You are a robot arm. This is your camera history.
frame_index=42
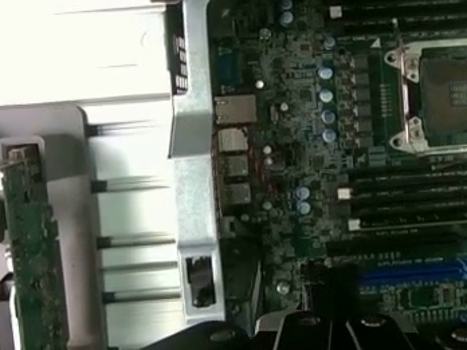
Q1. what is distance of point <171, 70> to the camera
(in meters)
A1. Roughly 0.219 m.

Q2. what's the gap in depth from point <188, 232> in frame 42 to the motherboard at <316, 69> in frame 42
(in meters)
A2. Roughly 0.132 m.

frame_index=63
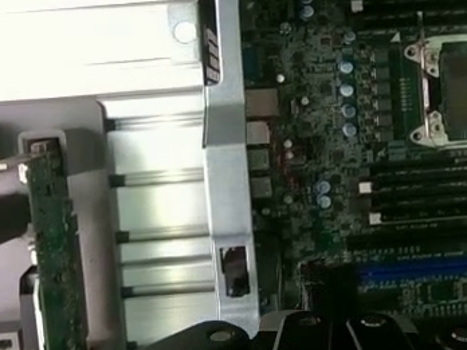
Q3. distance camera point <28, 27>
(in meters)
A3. Roughly 0.381 m.

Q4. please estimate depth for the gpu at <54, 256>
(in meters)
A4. Roughly 0.328 m.

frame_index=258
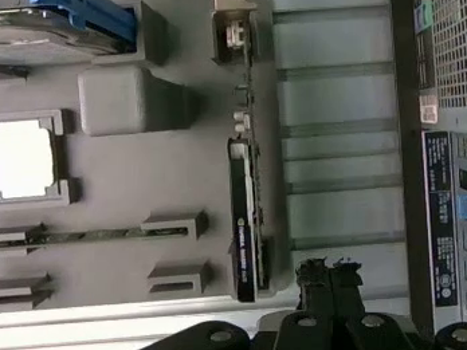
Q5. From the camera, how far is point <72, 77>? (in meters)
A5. Roughly 0.372 m.

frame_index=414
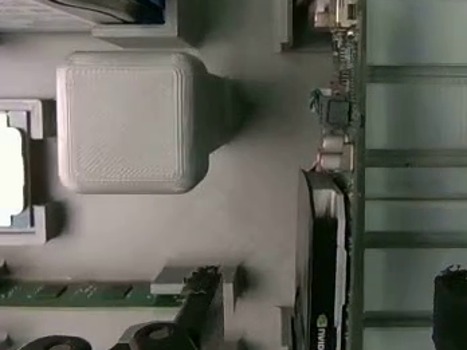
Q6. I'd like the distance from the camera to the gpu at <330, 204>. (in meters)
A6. Roughly 0.173 m.

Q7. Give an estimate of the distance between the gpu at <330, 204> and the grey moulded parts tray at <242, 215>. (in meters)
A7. Roughly 0.086 m.

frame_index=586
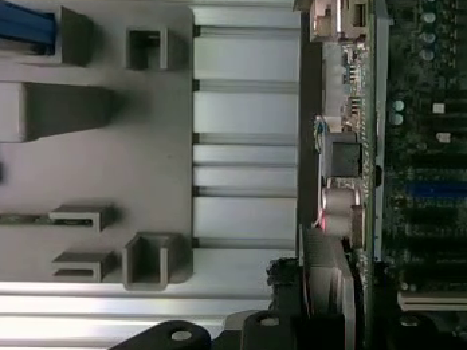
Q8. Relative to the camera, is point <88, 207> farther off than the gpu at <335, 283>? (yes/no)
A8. Yes.

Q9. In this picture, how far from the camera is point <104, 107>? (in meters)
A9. Roughly 0.396 m.

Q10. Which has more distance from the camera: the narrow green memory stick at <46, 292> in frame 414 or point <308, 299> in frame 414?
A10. The narrow green memory stick at <46, 292> in frame 414.

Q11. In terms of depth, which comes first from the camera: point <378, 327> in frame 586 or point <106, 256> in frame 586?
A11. Point <378, 327> in frame 586.

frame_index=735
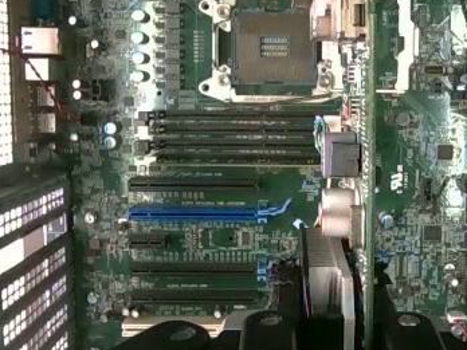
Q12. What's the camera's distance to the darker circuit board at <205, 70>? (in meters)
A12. Roughly 0.367 m.

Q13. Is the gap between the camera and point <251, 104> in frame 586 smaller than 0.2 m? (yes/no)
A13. No.

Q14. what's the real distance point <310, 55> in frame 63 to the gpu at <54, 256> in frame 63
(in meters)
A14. Roughly 0.200 m.

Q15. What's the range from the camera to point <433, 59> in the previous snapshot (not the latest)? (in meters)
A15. Roughly 0.356 m.

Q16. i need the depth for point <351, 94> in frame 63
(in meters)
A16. Roughly 0.341 m.

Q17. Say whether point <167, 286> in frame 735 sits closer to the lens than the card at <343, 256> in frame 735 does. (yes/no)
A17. No.

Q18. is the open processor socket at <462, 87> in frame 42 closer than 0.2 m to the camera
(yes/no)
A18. No.

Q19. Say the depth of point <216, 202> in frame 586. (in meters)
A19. Roughly 0.408 m.

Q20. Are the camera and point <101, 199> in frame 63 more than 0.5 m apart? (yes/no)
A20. No.

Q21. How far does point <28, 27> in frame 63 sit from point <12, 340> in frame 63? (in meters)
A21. Roughly 0.211 m.

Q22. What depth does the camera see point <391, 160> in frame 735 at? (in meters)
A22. Roughly 0.364 m.

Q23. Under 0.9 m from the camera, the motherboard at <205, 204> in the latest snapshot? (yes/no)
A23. Yes.

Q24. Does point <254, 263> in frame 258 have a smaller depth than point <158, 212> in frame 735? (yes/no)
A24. Yes.

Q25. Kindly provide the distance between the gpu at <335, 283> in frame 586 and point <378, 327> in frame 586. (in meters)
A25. Roughly 0.018 m.

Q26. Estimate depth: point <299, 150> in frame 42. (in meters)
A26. Roughly 0.350 m.

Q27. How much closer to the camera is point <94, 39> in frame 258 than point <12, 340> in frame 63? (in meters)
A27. 0.085 m.

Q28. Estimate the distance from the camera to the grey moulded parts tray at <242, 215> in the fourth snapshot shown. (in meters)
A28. Roughly 0.253 m.

